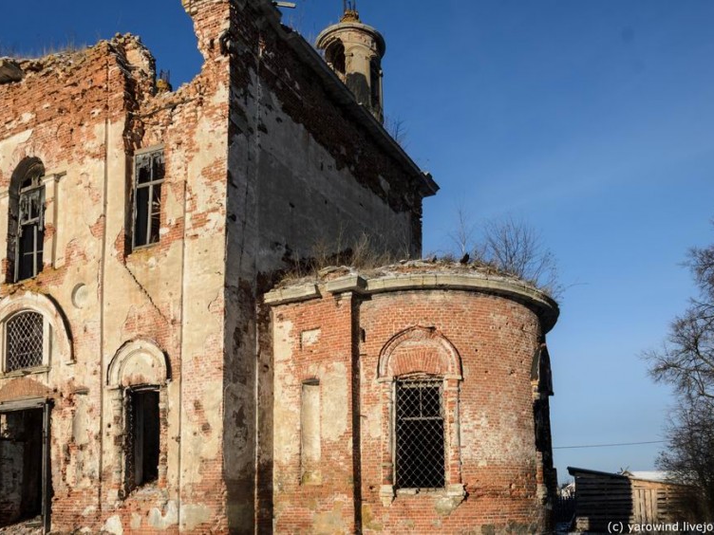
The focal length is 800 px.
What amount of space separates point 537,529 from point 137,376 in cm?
691

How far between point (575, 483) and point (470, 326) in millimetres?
9924

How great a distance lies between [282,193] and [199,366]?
3.71 metres

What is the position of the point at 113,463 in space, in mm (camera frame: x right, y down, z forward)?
(-3969, 3196, 13014)

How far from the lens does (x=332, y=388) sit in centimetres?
1255

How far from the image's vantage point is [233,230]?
1287cm

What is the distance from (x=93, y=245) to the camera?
46.4 ft

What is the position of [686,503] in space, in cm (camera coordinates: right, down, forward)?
(823, 589, 1974)

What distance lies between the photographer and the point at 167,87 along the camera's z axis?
48.3 ft

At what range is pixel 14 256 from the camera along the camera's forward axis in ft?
51.3

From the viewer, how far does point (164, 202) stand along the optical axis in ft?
44.6

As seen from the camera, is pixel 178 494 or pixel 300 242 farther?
pixel 300 242

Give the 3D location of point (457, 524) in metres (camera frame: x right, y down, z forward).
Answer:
(1.48, 3.80, 11.74)

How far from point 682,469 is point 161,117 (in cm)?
1723

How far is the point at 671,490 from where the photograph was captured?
68.4 feet

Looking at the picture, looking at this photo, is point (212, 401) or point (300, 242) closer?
point (212, 401)

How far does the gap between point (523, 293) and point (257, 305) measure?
439 centimetres

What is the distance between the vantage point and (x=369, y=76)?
2197cm

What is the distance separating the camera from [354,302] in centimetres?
1278

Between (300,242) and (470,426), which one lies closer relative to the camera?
(470,426)

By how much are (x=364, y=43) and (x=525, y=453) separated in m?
13.5
